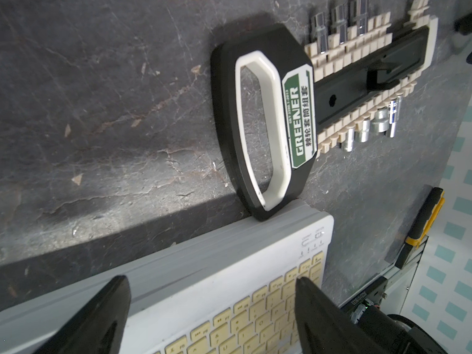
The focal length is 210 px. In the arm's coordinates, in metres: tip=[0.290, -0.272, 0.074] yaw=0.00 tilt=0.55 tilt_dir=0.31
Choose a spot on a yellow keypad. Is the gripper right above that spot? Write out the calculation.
Yellow keypad: pixel (198, 349)
Spot straight below the gripper: (165, 223)
Gap right in the picture: about 0.004 m
Gap up in the picture: about -0.072 m
Picture right, in the arm's axes = (cos(yaw), sin(yaw)) = (cos(0.00), sin(0.00)) = (1.000, 0.000)
Picture up, in the arm's axes = (-sin(yaw), cos(yaw)) = (0.000, 1.000)
Move = gap right * picture right + gap up * picture up = 0.004 * (1.000, 0.000) + (-0.072) * (0.000, 1.000) = (0.004, -0.072) m
New position = tip + move = (0.290, -0.272) + (0.004, -0.072) = (0.294, -0.344) m
Distance to move = sqrt(0.004^2 + (-0.072)^2) = 0.072 m
Lined up (within 0.02 m)? 0.072 >= 0.02, so no
